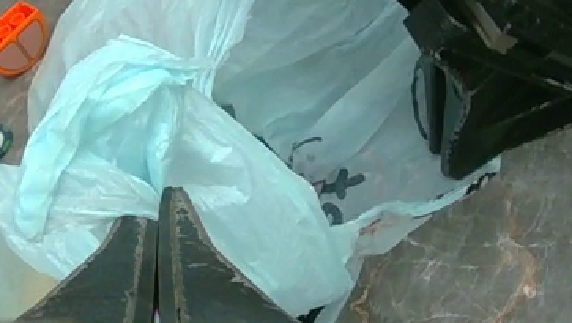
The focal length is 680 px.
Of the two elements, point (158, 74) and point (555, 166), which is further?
point (555, 166)

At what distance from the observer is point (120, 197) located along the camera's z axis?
0.13 metres

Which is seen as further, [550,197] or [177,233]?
[550,197]

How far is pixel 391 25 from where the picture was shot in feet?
1.28

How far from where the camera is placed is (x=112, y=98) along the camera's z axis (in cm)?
13.2

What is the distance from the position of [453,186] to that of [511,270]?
1.92 inches

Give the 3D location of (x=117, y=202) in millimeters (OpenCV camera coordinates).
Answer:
(-34, 8, 133)

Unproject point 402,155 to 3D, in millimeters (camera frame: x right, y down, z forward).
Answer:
(61, -4, 389)

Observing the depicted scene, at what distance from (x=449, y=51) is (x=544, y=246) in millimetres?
150

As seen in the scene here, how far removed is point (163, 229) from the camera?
4.51 inches

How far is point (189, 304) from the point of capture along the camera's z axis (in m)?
0.08

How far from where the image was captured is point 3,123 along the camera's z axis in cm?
53.0

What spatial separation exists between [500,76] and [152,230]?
21.0 centimetres

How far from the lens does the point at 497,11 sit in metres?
0.25

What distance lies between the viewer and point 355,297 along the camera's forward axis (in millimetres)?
377

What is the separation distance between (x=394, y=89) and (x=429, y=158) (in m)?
0.04

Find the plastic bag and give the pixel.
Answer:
[185,100]

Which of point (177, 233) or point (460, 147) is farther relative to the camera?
point (460, 147)
